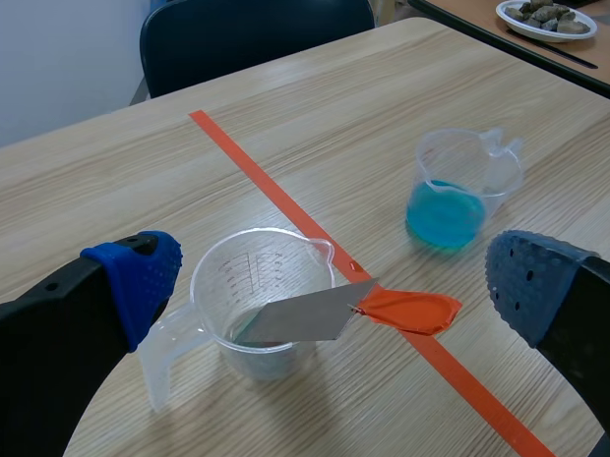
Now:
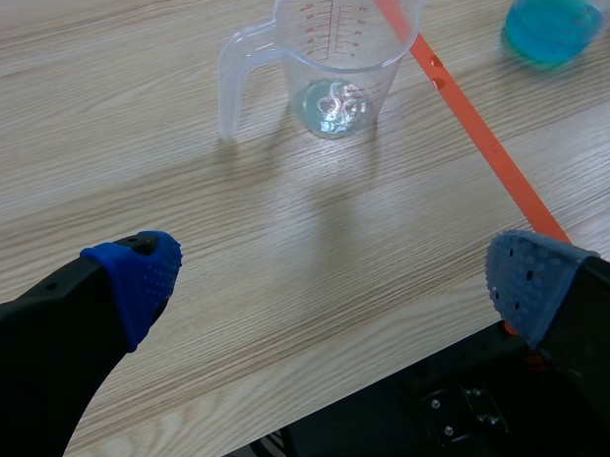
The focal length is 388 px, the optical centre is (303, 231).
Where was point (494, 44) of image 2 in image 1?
[403, 238]
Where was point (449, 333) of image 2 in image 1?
out of view
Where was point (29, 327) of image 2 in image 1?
on the gripper
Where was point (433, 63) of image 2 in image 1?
[354, 268]
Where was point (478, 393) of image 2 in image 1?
out of view
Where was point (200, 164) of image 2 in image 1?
[132, 449]
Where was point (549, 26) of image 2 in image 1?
[444, 223]
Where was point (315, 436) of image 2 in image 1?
out of view
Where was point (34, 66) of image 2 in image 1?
out of view
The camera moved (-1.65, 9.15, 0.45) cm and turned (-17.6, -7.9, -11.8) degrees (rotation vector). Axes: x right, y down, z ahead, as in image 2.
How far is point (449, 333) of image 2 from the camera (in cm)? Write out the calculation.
Match in image 1: out of view, so can't triangulate
Depth by eye ≈ 26.0 cm
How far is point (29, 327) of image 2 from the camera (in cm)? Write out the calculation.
Match in image 1: it moves with the camera, so can't triangulate
Depth by eye ≈ 6.6 cm
